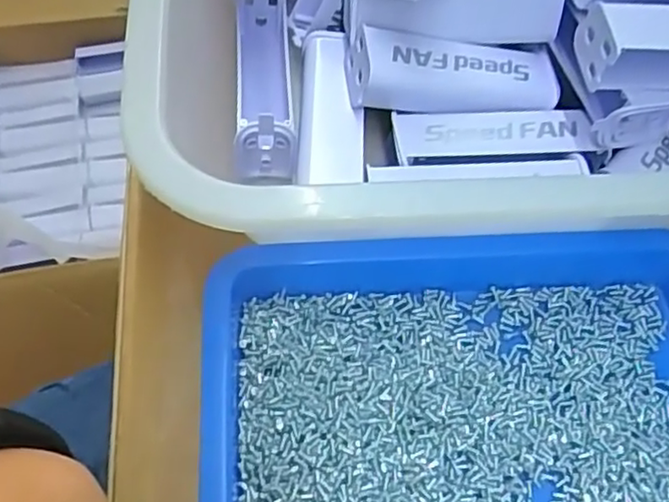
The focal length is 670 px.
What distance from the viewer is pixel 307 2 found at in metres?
0.355

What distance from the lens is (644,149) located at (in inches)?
12.33

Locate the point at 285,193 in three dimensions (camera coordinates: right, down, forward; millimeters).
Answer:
(-16, -19, 220)

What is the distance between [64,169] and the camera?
800 millimetres

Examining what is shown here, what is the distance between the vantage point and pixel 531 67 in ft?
1.063

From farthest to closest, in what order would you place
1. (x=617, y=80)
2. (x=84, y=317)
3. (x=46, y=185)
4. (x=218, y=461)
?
1. (x=46, y=185)
2. (x=84, y=317)
3. (x=617, y=80)
4. (x=218, y=461)

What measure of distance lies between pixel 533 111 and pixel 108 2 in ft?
2.282

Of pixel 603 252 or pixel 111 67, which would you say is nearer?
pixel 603 252

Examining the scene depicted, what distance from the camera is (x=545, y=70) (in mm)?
325

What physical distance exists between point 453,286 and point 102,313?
0.494 meters

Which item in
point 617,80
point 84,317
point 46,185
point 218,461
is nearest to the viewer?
point 218,461

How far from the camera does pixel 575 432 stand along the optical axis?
266 mm

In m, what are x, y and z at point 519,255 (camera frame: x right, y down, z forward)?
(0.079, 0.002, 0.286)

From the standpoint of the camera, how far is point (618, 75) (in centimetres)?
28.1

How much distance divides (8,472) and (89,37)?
761 millimetres

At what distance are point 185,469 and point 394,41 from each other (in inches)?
7.96

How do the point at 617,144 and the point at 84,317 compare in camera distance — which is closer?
the point at 617,144

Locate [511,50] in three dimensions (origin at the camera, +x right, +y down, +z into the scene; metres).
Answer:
(0.085, -0.096, 0.320)

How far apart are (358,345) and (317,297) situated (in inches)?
1.12

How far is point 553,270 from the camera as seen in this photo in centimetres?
29.3

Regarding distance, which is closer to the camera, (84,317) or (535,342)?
(535,342)

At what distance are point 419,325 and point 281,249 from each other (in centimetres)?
6.7

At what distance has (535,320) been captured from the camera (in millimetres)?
291
